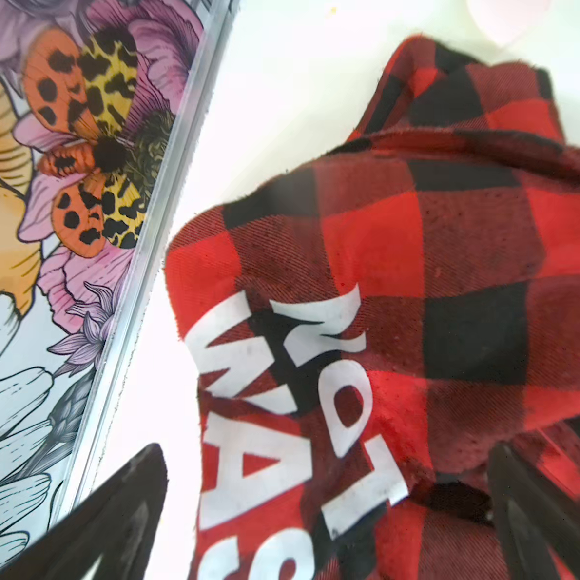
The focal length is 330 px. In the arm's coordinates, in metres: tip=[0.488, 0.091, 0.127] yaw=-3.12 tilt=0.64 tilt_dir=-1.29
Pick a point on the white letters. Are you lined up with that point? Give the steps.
White letters: pixel (285, 400)
Spot straight below the gripper: (340, 438)
Gap right in the picture ≈ -0.018 m
Gap up in the picture ≈ 0.014 m
Picture right, in the arm's axes = (cos(yaw), sin(yaw)) = (cos(-3.12), sin(-3.12)) = (-1.000, -0.022)
Picture up, in the arm's axes = (-sin(yaw), cos(yaw)) = (0.022, -1.000)
Move = gap right * picture right + gap up * picture up = -0.018 * (-1.000, -0.022) + 0.014 * (0.022, -1.000) = (0.018, -0.014) m
Goal = tip + move = (0.488, 0.091) + (0.018, -0.014) = (0.506, 0.077) m
Length of the move = sqrt(0.018^2 + (-0.014)^2) = 0.023 m
Lined up (within 0.02 m)? 0.023 >= 0.02, so no
